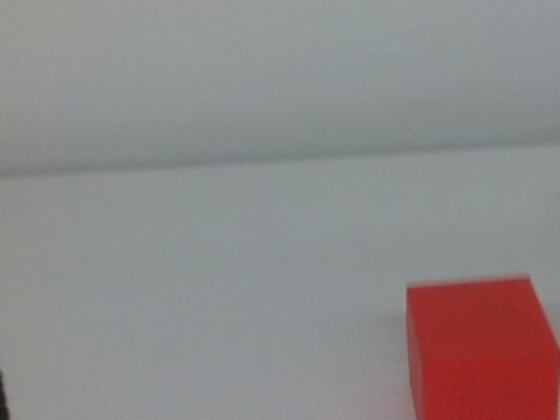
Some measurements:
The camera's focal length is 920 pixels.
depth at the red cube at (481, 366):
331mm.
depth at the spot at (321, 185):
556mm.
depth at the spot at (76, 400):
406mm.
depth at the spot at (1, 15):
587mm.
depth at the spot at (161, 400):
399mm.
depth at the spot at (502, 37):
595mm.
